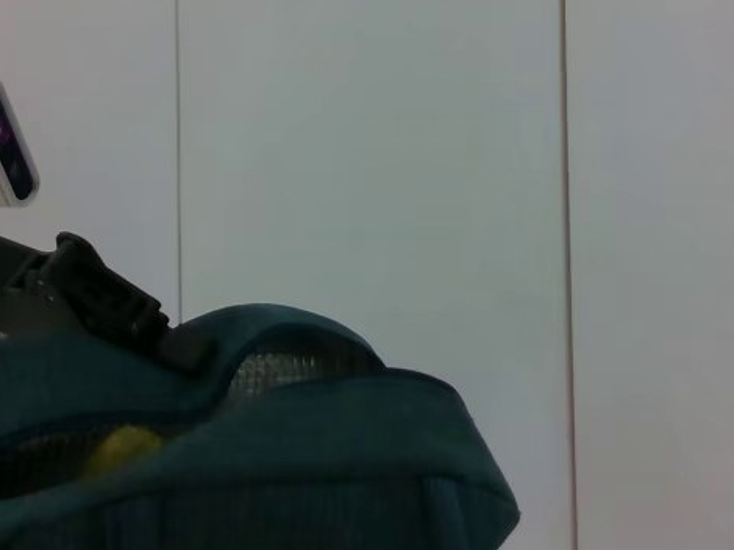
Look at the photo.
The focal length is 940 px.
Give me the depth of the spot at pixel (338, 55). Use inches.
27.6 in

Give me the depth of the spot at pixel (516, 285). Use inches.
24.0 in

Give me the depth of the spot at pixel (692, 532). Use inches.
21.1 in

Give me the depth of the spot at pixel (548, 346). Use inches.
23.4 in

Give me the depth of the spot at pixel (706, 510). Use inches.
20.9 in

